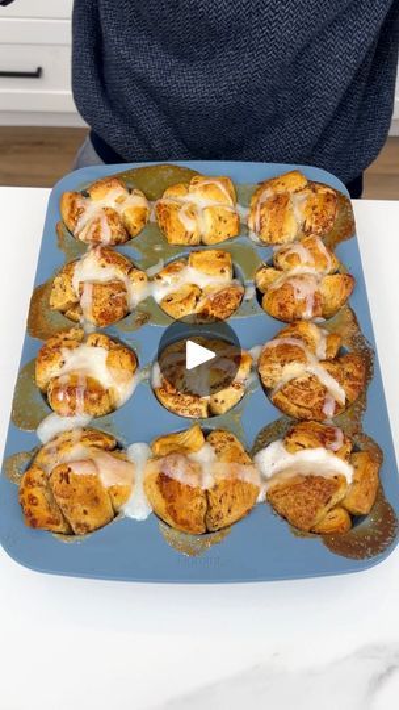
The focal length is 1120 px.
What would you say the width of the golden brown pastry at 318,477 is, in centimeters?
8.3 cm
